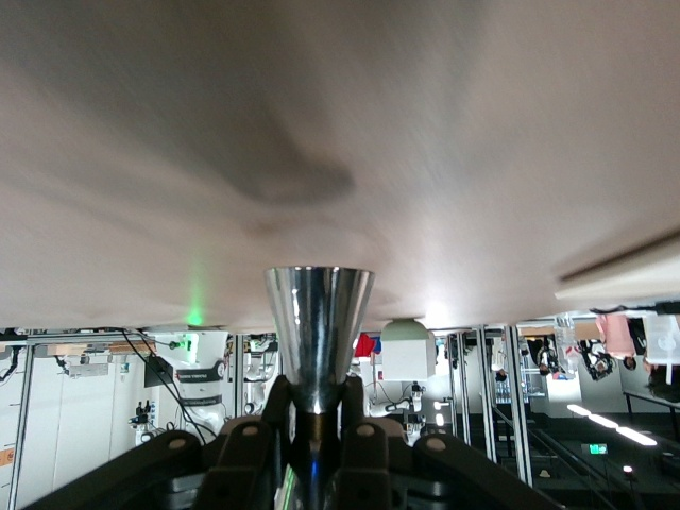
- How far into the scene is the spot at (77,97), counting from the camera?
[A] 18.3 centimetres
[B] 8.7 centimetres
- B
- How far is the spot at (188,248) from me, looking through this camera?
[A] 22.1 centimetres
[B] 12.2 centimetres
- A
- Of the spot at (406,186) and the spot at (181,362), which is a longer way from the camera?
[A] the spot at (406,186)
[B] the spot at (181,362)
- B
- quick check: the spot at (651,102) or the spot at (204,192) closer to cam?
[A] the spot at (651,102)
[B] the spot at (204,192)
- A
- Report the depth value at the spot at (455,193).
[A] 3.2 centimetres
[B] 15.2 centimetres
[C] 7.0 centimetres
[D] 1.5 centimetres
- B
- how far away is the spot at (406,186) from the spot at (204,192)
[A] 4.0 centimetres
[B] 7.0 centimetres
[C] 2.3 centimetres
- B
